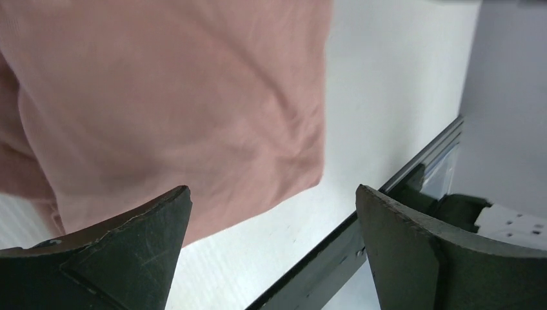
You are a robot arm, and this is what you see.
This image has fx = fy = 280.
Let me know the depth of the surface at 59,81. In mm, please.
approx. 136 millimetres
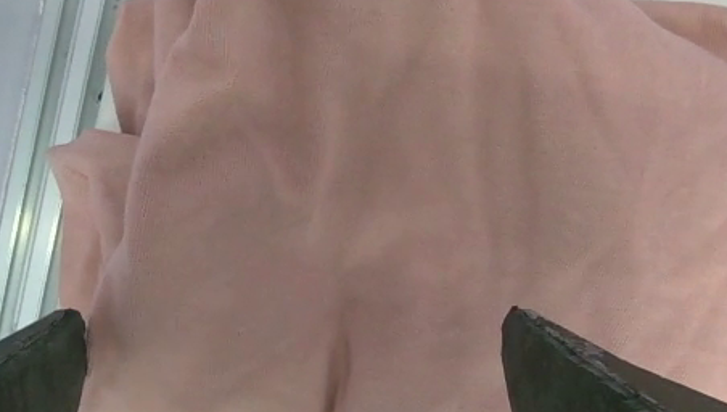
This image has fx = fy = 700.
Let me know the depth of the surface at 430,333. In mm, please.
approx. 183 millimetres
